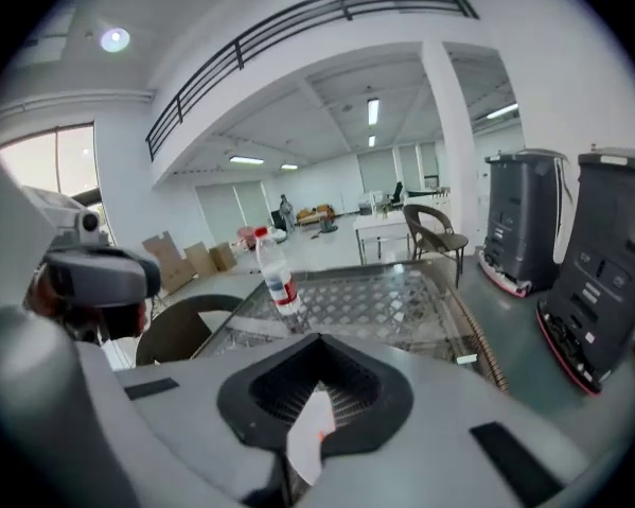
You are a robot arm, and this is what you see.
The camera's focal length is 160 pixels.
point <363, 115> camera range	270 cm.
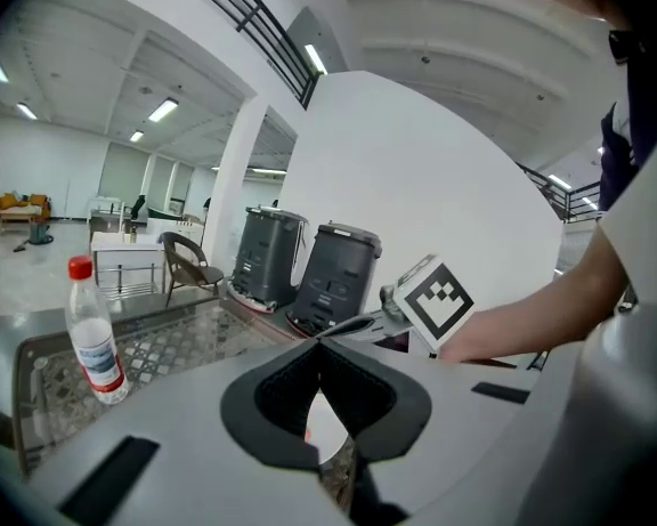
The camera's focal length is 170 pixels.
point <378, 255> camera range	136 cm.
